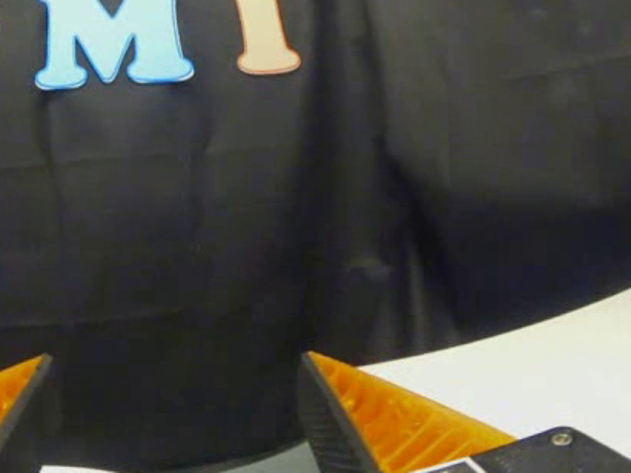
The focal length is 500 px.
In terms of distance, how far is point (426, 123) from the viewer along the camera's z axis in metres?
1.12

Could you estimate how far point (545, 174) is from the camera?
93.5 centimetres

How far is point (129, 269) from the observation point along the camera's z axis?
0.99 metres

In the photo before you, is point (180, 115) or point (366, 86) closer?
point (180, 115)

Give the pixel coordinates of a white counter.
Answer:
(624, 369)

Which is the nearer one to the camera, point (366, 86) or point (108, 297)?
point (108, 297)

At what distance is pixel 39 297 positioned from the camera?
35.82 inches

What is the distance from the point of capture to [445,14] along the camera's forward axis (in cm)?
103.7

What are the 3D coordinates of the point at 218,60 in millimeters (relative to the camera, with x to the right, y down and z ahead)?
(-210, -455, 1059)

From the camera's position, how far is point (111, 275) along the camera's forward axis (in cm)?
97.7

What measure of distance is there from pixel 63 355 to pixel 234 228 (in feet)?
1.60

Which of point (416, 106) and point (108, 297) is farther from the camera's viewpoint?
point (416, 106)

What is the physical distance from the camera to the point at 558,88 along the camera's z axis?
885 millimetres

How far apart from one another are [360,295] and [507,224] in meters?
0.42

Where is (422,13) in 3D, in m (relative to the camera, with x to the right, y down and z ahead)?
(0.284, -0.586, 1.077)

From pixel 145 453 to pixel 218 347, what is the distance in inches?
13.98

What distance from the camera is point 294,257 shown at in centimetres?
117.9

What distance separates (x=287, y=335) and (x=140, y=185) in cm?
53.2
